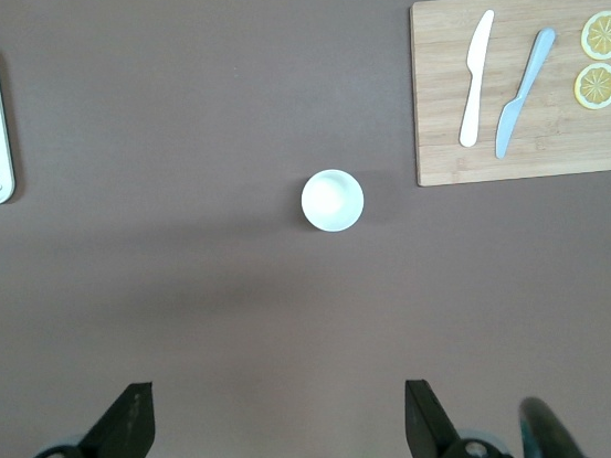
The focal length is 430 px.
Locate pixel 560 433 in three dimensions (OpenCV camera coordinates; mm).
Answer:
(64, 51, 106)

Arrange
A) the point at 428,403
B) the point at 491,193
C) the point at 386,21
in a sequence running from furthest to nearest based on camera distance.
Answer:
the point at 491,193, the point at 386,21, the point at 428,403

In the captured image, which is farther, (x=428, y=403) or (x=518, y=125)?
(x=518, y=125)

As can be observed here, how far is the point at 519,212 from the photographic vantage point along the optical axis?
608 mm

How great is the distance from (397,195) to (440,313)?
7.49 inches

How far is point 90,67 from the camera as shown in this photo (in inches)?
22.73

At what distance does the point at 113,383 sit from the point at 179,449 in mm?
150

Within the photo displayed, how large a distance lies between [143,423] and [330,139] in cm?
49.9

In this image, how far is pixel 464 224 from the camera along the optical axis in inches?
24.09

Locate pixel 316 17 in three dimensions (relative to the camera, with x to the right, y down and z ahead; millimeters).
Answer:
(15, -281, 566)

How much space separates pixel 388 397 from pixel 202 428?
296mm

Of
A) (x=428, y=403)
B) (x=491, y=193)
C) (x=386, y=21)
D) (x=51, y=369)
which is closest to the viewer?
(x=428, y=403)

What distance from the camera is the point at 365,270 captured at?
625 mm

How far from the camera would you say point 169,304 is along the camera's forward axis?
63.4 centimetres

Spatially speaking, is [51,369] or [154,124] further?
[51,369]

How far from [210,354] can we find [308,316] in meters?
0.162

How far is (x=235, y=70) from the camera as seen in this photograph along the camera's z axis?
57.8 cm

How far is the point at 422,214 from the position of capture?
611mm

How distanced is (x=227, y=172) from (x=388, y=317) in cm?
31.7

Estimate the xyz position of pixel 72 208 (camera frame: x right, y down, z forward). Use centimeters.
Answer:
(-33.3, -3.0, 61.0)

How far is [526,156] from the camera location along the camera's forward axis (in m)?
0.583

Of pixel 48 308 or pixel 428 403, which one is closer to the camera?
pixel 428 403

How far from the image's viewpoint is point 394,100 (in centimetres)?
58.4
